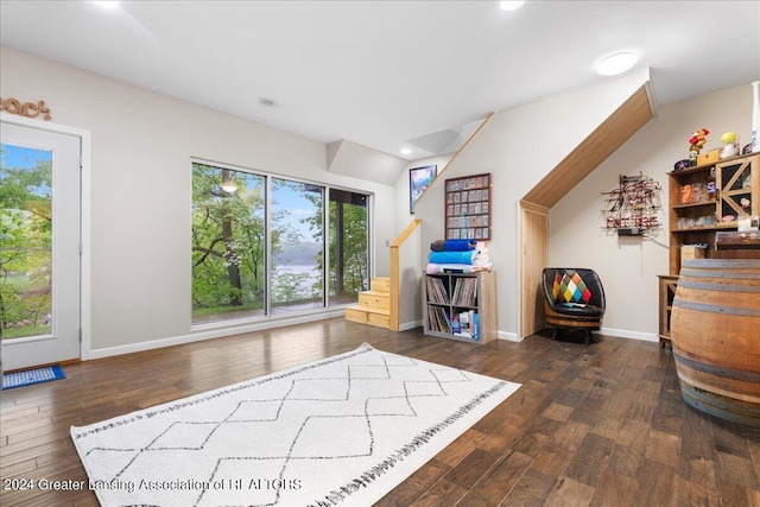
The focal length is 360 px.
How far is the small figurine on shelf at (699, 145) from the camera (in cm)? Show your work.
Edge pixels: (706, 128), (690, 161)
Actual size: about 36.0 cm
Size in the image = sqrt((706 - 690)^2 + (161 - 128)^2) = 37 px
Depth = focal length * actual size / size in the image = 360 * 36.0 / 37 = 350.3 cm
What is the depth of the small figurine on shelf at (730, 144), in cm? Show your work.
Edge pixels: (729, 132), (729, 158)
Actual size: about 23.8 cm
Size in the image = 158 - 132 = 26 px
Depth = focal length * actual size / size in the image = 360 * 23.8 / 26 = 329.5 cm
